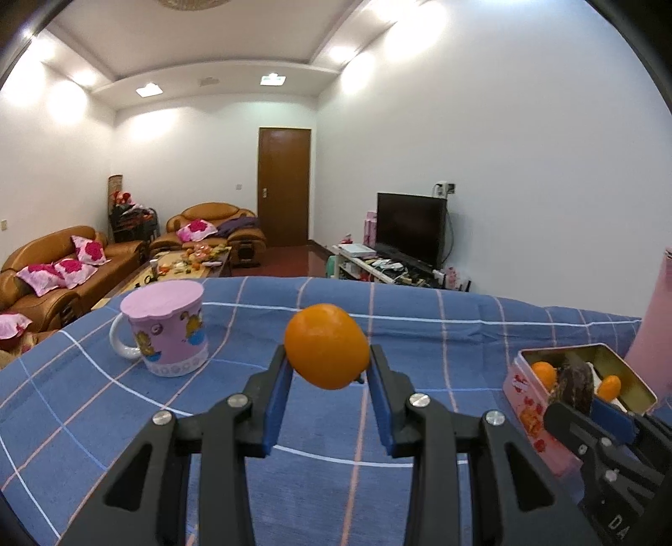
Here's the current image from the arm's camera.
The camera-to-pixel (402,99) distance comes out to 5.6 feet.
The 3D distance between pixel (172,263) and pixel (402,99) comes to 7.6 feet.
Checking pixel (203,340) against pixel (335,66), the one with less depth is pixel (203,340).
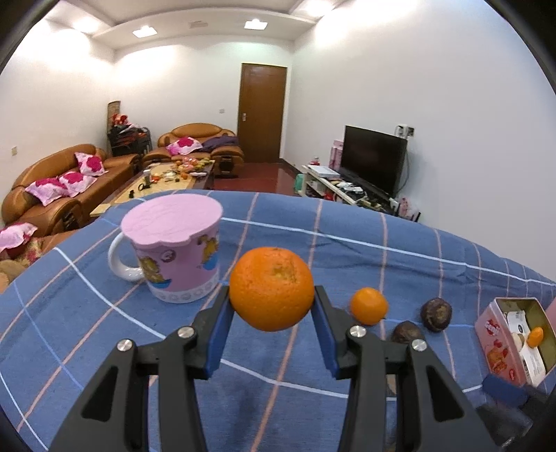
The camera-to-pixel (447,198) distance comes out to 3.2 feet.
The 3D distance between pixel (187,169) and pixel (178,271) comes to 5.8 feet.
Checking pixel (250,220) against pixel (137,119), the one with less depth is pixel (250,220).
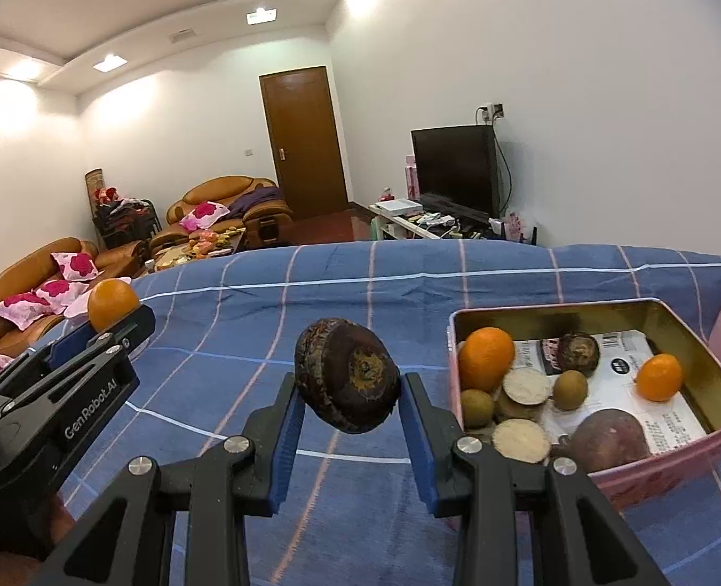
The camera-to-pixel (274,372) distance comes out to 0.9 feet.
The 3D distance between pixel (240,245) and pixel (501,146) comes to 5.7 feet.
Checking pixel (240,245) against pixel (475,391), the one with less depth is pixel (475,391).
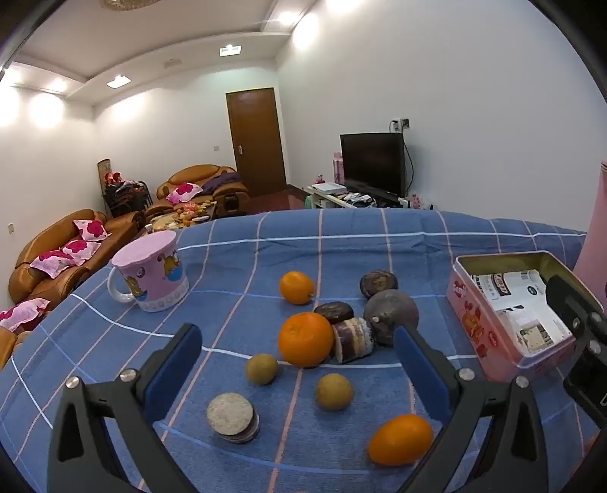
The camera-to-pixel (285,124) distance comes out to 12.1 feet.
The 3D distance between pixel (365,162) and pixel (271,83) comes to 10.6 feet.
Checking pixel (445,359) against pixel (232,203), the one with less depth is pixel (445,359).
